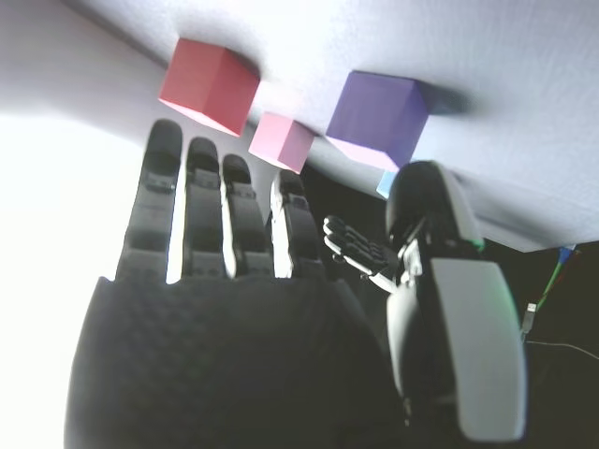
> Distance of point x=569, y=192 from the lens in centimeters?
24.1cm
> camera to point x=127, y=95 distance pls
Give it in centimeters.
42.3cm
> How do point x=374, y=207 and point x=364, y=93 compare, which is closer to the camera?
point x=364, y=93
> Distance of point x=375, y=125 from the lens in centimeters?
18.8cm
> How far off is point x=41, y=206 from whoever took this picture in centimeters?
39.9cm
> Is point x=36, y=224 less than 80cm out from the lens?
yes
